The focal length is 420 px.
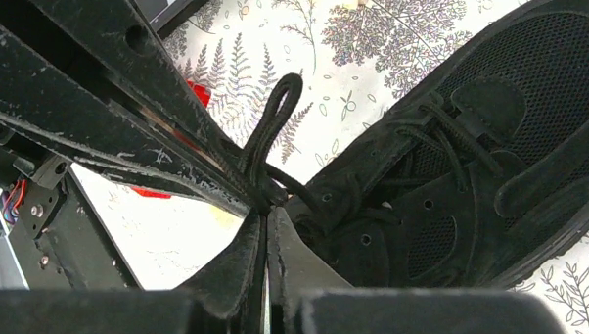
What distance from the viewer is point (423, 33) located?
0.273 metres

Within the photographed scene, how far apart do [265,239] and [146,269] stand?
0.292 m

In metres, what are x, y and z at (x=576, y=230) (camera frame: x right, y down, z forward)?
(0.130, 0.029, 0.202)

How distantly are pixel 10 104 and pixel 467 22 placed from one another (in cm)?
24.7

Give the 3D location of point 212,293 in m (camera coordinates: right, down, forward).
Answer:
(-0.015, 0.023, 0.076)

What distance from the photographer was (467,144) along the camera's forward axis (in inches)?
7.05

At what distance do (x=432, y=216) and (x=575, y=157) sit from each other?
0.204 ft

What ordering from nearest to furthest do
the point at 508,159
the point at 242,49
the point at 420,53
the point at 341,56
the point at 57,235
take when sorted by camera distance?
the point at 508,159 < the point at 420,53 < the point at 341,56 < the point at 242,49 < the point at 57,235

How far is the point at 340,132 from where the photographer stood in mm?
292

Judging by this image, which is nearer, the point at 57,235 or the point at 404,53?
the point at 404,53

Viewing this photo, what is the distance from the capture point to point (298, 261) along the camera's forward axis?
95mm

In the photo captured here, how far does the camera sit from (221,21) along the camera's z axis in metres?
0.360

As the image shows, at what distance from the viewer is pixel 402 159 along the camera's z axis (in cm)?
19.1

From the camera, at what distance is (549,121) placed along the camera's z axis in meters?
0.175

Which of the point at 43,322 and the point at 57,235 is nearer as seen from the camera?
the point at 43,322

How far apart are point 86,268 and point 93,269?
0.011 metres

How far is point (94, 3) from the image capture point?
0.359 ft

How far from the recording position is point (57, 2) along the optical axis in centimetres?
10.3

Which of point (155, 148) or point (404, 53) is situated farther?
point (404, 53)

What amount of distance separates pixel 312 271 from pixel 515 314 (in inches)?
2.28

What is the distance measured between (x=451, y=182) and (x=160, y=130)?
0.119m

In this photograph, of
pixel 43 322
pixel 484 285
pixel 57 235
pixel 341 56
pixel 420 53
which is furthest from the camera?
pixel 57 235

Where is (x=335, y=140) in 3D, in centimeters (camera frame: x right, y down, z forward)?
(2.8, -1.8, 29.4)
